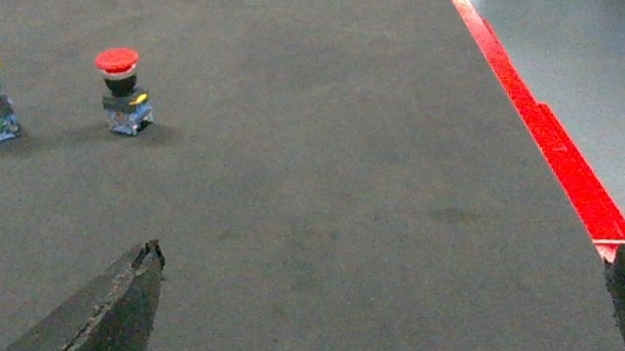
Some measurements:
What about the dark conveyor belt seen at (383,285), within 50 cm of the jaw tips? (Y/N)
Y
